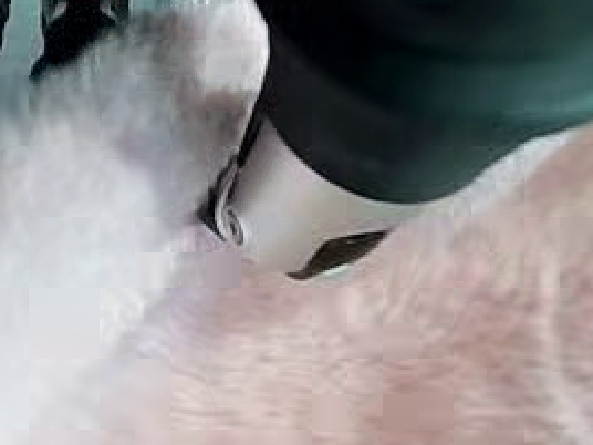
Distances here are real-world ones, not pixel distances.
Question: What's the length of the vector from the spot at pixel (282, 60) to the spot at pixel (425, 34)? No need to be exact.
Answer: roughly 0.02 m

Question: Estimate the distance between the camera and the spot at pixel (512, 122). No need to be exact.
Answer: roughly 0.07 m

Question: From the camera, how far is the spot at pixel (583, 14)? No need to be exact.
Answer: roughly 0.06 m

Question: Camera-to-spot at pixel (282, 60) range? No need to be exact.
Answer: roughly 0.08 m

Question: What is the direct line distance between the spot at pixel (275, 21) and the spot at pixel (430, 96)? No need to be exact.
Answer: roughly 0.02 m

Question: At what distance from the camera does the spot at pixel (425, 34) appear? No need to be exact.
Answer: roughly 0.06 m

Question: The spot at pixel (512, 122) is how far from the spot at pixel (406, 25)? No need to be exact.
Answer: roughly 0.02 m

